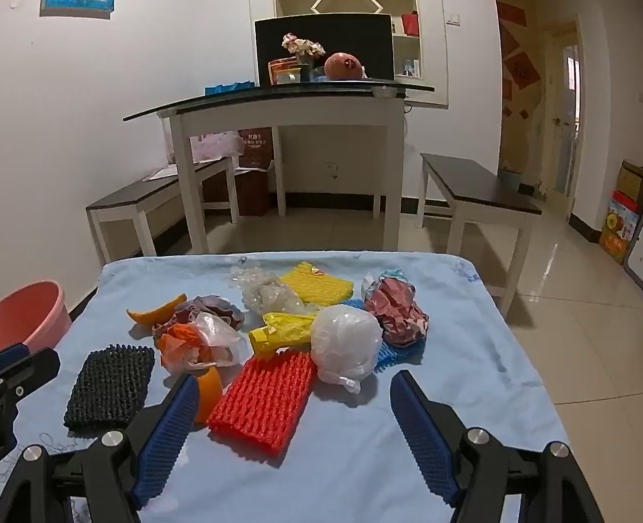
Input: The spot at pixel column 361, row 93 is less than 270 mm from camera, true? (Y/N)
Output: N
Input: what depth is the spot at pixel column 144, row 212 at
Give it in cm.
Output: approx. 100.3 cm
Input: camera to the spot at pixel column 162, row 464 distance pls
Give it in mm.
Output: approx. 65 mm
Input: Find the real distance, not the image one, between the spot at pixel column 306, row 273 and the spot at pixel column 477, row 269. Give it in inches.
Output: approx. 50.0 in
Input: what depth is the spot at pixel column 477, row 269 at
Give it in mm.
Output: approx. 1368 mm
